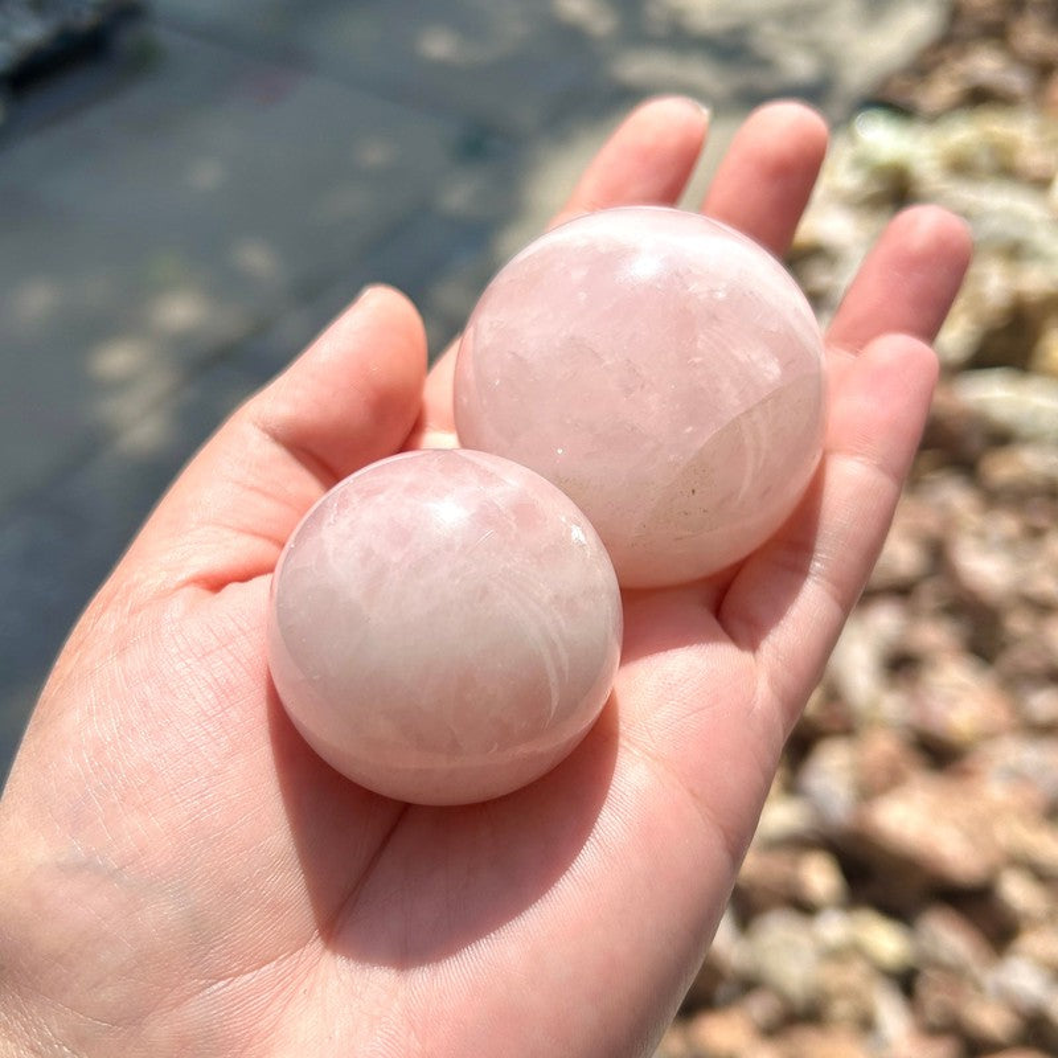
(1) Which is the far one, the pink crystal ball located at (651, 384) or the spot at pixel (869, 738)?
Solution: the spot at pixel (869, 738)
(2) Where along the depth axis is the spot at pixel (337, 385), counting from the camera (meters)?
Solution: 0.300 meters
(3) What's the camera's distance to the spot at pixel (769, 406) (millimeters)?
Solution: 286 millimeters
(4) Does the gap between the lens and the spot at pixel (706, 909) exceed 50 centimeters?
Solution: no
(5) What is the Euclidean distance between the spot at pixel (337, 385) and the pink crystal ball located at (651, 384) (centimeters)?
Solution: 5.2 centimeters
